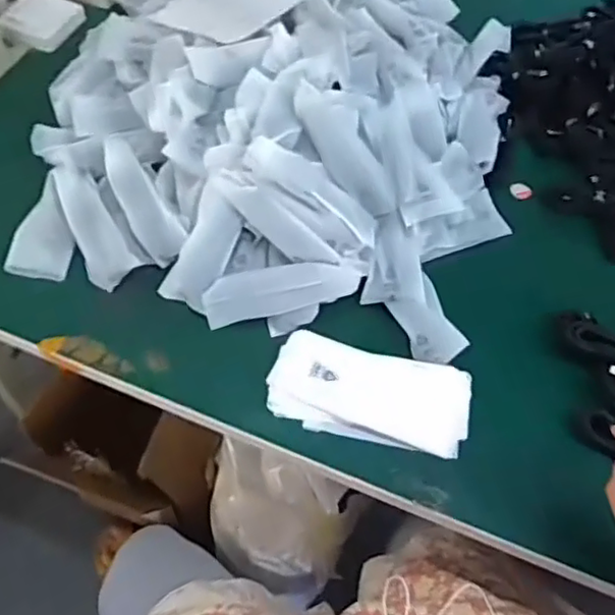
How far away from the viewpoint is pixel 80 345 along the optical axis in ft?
2.136

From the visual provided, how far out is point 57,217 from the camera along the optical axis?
70.8cm

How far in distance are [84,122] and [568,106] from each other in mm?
582

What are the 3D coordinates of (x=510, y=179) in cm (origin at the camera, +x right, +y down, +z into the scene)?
(24.4, -15.3, 78.4)

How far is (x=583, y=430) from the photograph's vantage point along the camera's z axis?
608 mm

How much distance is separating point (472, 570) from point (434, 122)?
19.88 inches

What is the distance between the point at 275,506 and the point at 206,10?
647mm

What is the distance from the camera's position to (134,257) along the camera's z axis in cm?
67.8

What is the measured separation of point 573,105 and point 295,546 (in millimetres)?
638

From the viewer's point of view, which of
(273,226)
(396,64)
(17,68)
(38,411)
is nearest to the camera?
(273,226)

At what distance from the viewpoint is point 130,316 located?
0.760 meters

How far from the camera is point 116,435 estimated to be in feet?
3.321

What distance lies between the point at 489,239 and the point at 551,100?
217 mm

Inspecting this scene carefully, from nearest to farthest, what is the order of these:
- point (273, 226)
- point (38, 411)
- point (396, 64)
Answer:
point (273, 226), point (396, 64), point (38, 411)

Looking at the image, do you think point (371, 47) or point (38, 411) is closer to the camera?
point (371, 47)

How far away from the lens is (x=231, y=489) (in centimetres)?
85.2

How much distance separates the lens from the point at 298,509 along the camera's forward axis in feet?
2.660

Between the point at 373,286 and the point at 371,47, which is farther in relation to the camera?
the point at 371,47

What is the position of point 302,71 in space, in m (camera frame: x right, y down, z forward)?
(-0.005, -0.245, 0.680)

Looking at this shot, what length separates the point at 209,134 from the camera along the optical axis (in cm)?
68.8

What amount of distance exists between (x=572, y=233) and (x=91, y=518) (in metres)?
1.010

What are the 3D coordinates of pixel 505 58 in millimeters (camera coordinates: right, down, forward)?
(262, -330, 866)

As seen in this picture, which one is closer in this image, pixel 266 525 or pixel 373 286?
pixel 373 286
